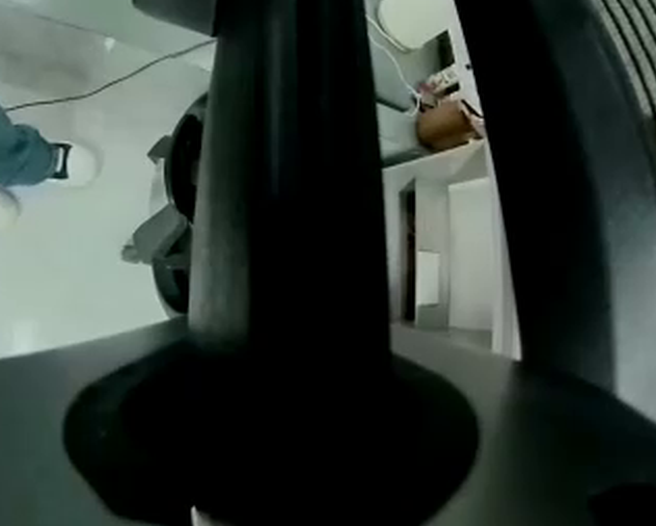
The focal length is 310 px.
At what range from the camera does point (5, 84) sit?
1.748 feet

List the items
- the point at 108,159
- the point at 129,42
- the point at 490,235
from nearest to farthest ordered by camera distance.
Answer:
the point at 129,42, the point at 108,159, the point at 490,235

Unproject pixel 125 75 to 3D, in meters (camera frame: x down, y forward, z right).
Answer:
(-0.590, 0.771, -0.674)

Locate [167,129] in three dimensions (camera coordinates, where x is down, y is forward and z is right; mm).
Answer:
(-428, 898, -544)

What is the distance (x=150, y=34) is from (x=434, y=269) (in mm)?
1308

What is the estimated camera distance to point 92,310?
0.830 meters

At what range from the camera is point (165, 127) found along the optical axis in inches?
35.08

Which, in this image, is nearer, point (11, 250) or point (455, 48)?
point (11, 250)

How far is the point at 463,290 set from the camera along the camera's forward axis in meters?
1.325

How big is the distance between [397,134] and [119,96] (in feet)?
3.602

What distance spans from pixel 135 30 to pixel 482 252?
1.458m

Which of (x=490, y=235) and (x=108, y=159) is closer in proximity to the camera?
(x=108, y=159)

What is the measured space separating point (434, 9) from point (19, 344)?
6.514 feet

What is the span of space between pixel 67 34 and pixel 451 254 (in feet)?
5.619

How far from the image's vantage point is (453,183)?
1385mm

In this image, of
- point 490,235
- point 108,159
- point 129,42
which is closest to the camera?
point 129,42

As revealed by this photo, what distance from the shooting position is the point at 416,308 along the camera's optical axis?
1254 mm

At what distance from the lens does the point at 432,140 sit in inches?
49.49

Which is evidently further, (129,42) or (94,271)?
(94,271)

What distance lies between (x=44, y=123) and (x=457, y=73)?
1693 millimetres

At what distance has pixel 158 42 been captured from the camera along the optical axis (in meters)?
0.609

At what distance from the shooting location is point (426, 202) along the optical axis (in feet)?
4.246

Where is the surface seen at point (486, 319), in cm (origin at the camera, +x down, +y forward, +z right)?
(24.0, 125.0, 61.8)
